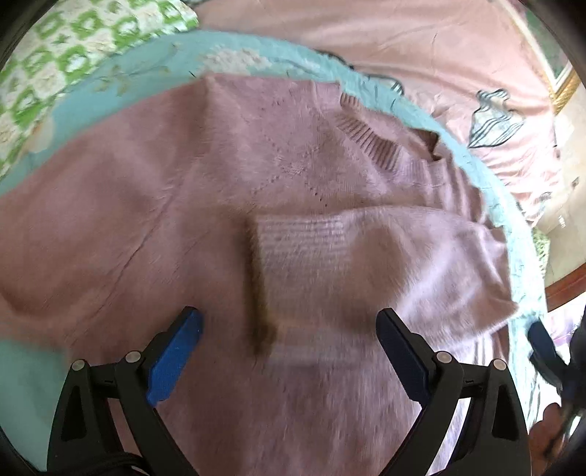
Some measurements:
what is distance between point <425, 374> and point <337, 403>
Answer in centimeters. 6.7 cm.
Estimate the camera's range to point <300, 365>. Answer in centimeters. 11.1 cm.
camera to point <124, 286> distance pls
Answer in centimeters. 9.2 cm.
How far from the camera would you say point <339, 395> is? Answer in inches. 4.3 in.
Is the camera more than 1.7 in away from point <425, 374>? Yes.
